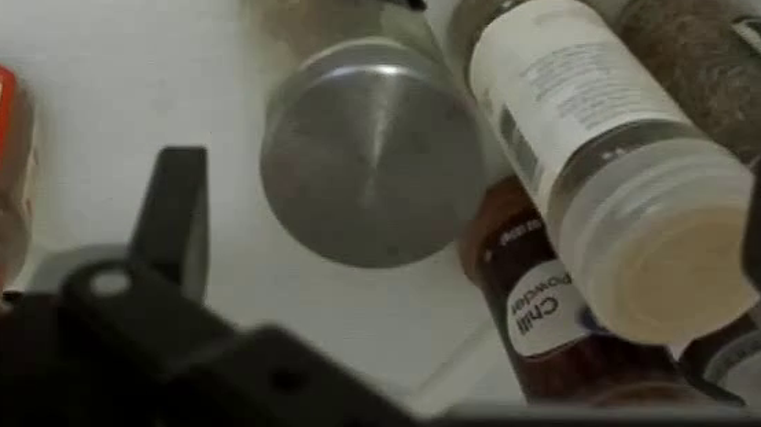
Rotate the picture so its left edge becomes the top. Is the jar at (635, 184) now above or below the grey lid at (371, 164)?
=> Below.
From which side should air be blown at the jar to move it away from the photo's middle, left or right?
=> Left.
